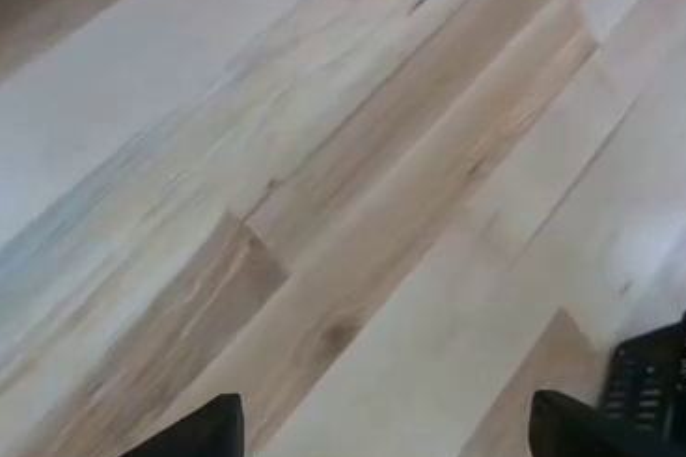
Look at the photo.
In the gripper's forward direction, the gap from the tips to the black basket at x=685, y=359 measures 22.2 centimetres.
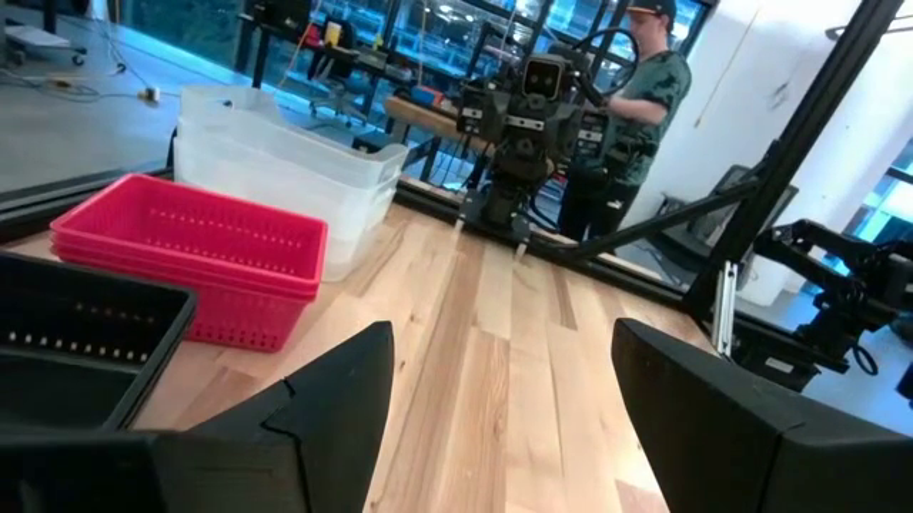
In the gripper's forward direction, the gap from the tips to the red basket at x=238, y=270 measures 17.4 centimetres.
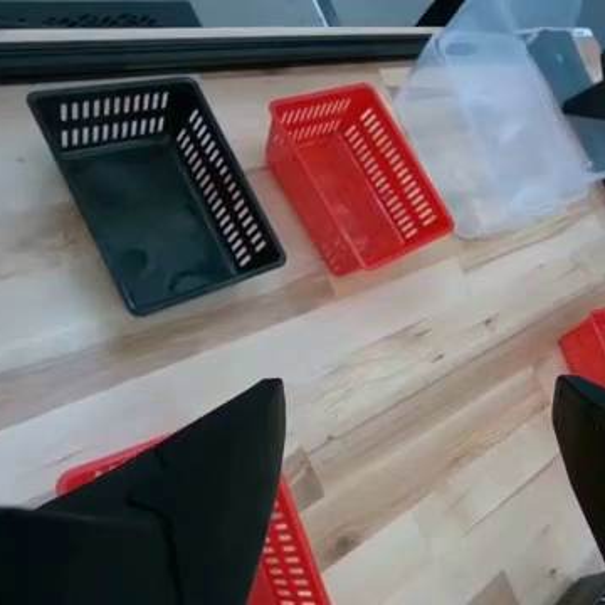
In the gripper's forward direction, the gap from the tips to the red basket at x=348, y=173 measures 42.7 centimetres.
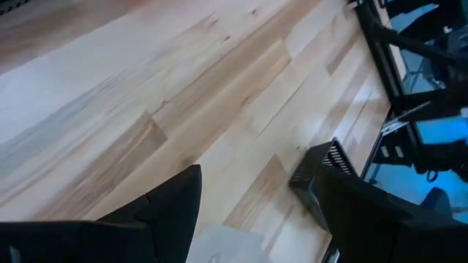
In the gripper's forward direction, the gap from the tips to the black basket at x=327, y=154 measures 28.4 centimetres.
